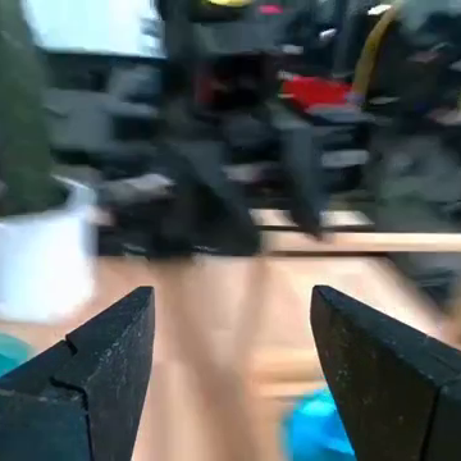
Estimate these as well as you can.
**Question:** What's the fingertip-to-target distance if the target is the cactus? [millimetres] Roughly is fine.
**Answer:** 374 mm.

